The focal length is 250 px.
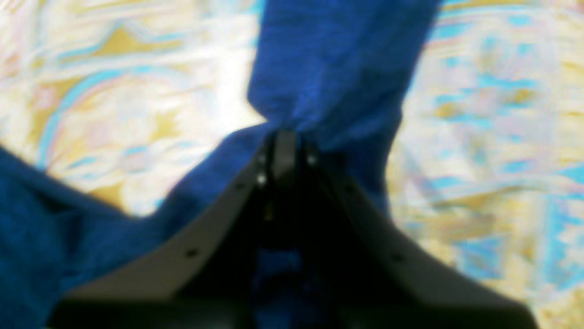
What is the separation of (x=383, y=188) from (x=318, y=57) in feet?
0.249

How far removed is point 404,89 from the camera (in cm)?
12.6

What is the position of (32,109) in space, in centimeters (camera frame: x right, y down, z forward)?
(-12.2, -2.6, 11.5)

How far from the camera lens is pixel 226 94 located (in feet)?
0.407

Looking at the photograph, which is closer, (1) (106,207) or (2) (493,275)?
(1) (106,207)

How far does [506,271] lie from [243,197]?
0.171 m

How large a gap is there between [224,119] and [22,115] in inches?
3.65

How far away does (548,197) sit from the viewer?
0.488ft

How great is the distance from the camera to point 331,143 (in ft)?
0.368

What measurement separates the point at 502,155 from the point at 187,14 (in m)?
0.185

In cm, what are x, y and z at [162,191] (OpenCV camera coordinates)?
(-6.4, 1.3, 12.2)

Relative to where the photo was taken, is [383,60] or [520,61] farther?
[520,61]

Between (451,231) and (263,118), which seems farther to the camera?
(451,231)

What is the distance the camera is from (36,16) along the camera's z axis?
0.111 meters

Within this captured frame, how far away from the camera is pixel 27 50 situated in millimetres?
112

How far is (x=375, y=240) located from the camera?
0.062 meters

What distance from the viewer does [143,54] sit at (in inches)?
4.65

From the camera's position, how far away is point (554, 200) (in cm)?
15.0

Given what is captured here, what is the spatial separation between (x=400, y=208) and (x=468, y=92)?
0.074 metres

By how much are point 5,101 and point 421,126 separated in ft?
0.673

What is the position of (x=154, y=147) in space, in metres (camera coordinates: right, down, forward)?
(-0.068, -0.008, 0.123)
